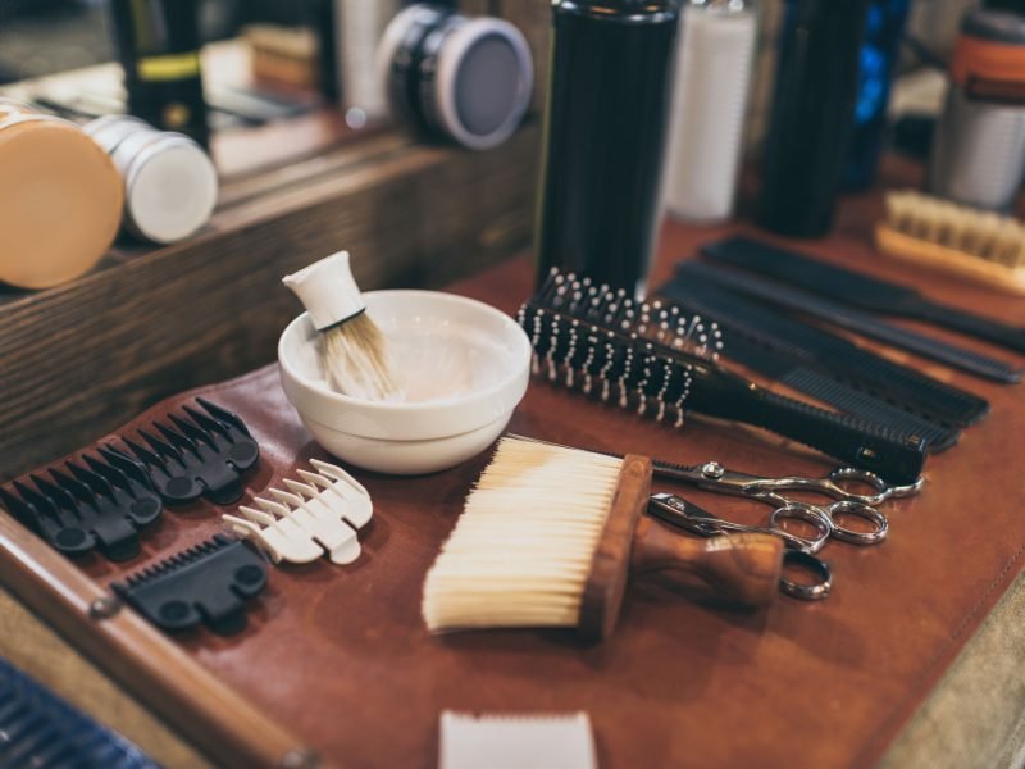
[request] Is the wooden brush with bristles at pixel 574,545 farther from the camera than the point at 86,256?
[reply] no
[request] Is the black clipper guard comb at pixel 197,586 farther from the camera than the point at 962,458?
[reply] no
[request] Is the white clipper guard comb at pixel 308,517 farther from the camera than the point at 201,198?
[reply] no
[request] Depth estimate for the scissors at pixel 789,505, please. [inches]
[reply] 23.7 inches
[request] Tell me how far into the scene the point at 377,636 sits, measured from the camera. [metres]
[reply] 0.536 metres
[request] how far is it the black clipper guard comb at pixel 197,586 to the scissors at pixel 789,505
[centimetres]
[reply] 23.1 centimetres
